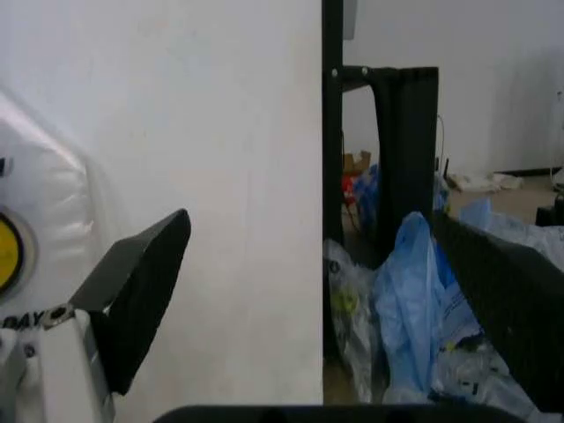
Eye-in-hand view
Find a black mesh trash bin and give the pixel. This photo doesn't show any black mesh trash bin.
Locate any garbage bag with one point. (36,229)
